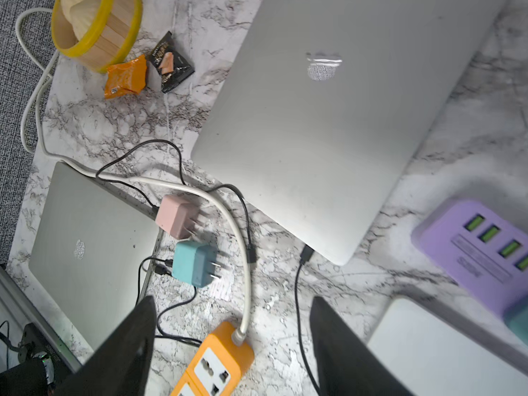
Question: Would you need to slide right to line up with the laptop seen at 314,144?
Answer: yes

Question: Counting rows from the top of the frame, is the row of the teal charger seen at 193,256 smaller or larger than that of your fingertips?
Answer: smaller

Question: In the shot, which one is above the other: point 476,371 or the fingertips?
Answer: the fingertips

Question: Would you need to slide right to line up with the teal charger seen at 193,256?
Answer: no

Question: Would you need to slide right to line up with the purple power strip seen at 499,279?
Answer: yes

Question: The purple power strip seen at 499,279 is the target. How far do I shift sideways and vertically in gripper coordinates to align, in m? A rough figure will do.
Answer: right by 0.18 m, down by 0.04 m

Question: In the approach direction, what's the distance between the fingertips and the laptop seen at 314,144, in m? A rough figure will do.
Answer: 0.17 m

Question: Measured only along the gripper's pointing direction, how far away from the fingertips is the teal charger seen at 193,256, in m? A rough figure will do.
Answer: 0.15 m

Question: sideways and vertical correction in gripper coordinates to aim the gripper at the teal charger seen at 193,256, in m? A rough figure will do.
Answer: left by 0.05 m, down by 0.11 m

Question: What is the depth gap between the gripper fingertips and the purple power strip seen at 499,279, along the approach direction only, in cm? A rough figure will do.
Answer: 5 cm

